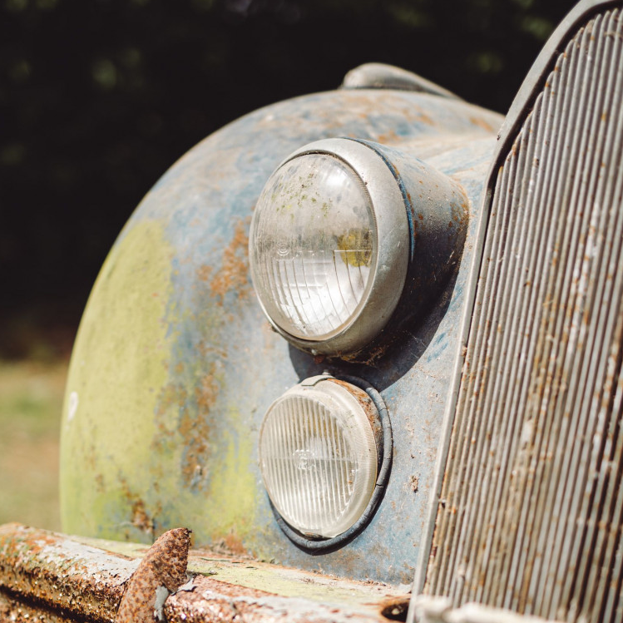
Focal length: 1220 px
The estimated width of the large headlight at (351, 242) is 20.7 centimeters.
The headlight chrome bezel at (383, 254) is roughly 19.4 centimeters across.
From the image, the width of the small fog lamp at (320, 456) is estimated at 15.3 centimeters.
A string stretched from the small fog lamp at (320, 456) to the large headlight at (351, 242) would measure 20.2 centimeters.
The estimated length of the headlight glass lens at (313, 245) is 17.4 centimeters.
From the headlight glass lens at (313, 245) to the headlight chrome bezel at (383, 254) it is 7.4 centimeters.
